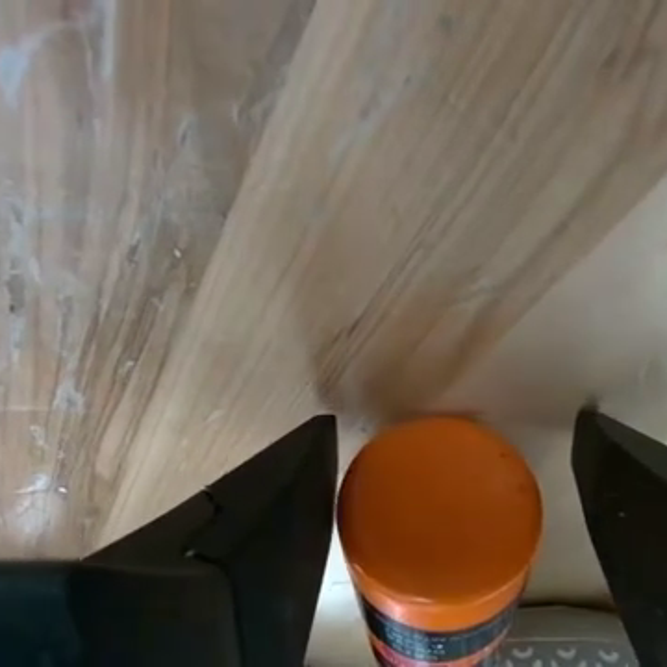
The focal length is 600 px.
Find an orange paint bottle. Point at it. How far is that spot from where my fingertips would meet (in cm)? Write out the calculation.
Where the fingertips would meet: at (465, 444), depth: about 11.0 cm
Orange paint bottle: at (440, 499), depth: about 9.4 cm
Ahead = object depth - fingertip depth = 9.4 - 11.0 = -1.6 cm
Right of the fingertips: about -0.5 cm
Down from the fingertips: about 0.6 cm
Distance = sqrt(ahead^2 + right^2 + down^2) = sqrt((-1.6)^2 + (-0.5)^2 + 0.6^2) = 1.8 cm
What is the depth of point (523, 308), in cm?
8.7
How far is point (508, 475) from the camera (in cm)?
9.6
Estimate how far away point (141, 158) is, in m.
0.070
